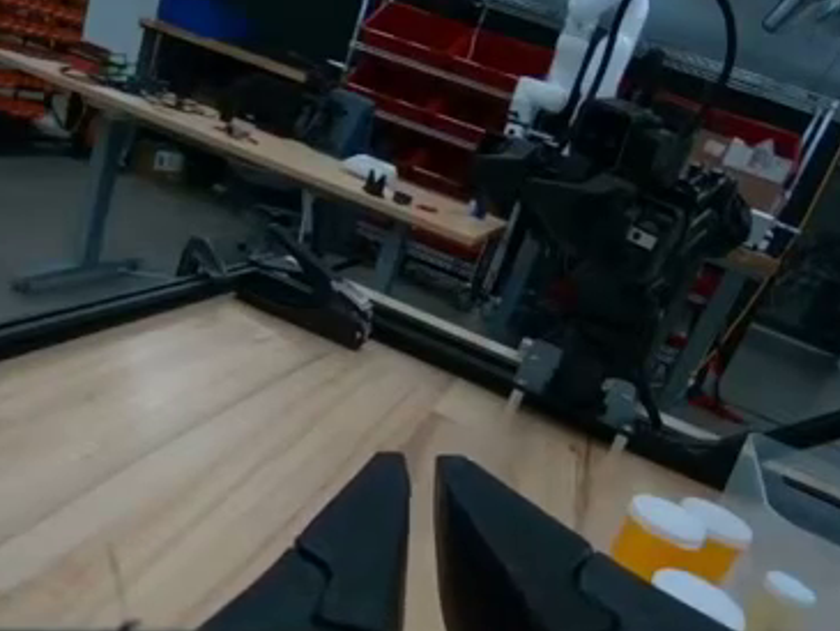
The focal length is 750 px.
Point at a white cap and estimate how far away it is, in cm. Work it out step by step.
Pixel: (661, 517)
Opposite edges: (631, 502), (703, 538)
Span in the image = √((703 − 631)² + (538 − 502)²) = 80 px
Real span ≈ 4.5 cm
Distance = focal length × real span ÷ span in the image = 750 × 4.5 ÷ 80 = 42.2 cm
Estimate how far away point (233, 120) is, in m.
2.92
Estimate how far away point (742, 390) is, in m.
3.77
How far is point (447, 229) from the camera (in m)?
2.19
